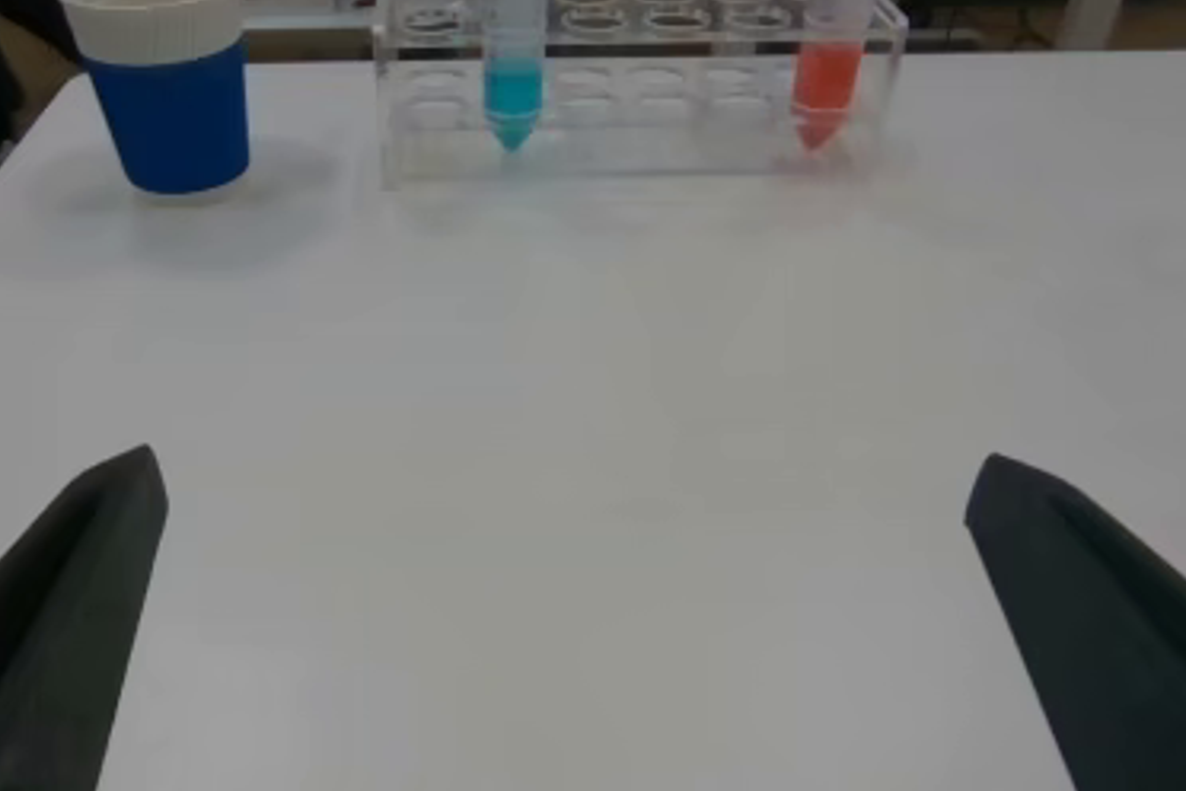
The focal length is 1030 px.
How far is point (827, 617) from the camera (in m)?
0.299
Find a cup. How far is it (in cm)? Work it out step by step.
Location: (154, 7)
Endpoints: (91, 78), (244, 71)
Size in pixels = sqrt((244 - 91)^2 + (78 - 71)^2) = 153 px
Physical size ≈ 6.6 cm
Distance = focal length * physical size / size in pixels = 1030 * 6.6 / 153 = 44.4 cm
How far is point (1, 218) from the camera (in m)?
0.481
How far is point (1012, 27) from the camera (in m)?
2.776
